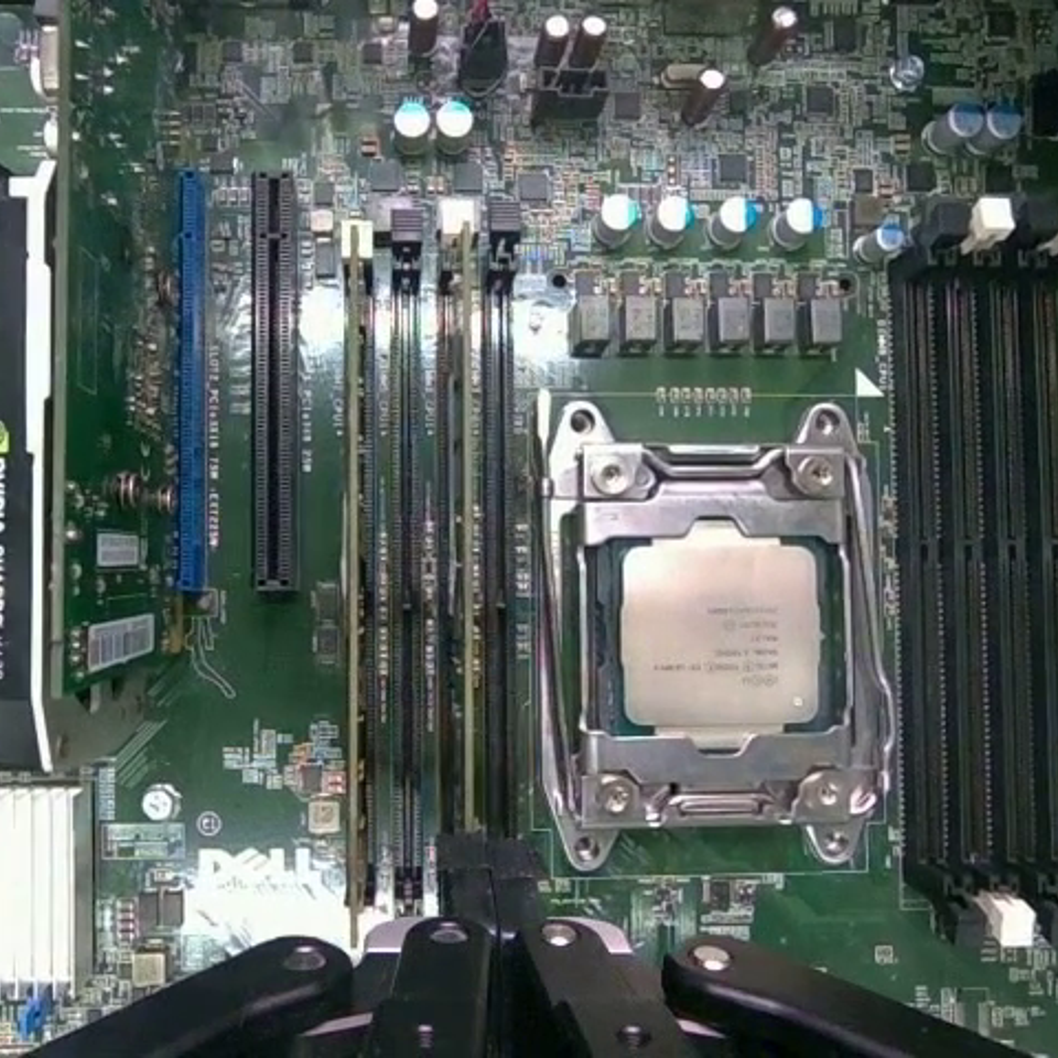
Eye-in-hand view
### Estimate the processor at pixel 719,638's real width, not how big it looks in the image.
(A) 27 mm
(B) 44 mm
(B)

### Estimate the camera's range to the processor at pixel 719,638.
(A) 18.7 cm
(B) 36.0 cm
(A)

